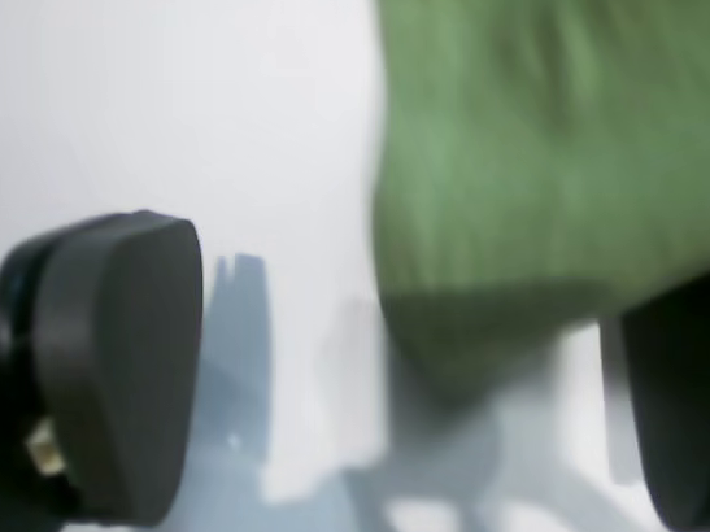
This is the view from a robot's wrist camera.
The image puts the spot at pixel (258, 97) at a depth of 0.156 m.
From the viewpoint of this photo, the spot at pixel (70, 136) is 0.164 m away.
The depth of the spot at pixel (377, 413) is 0.152 m.
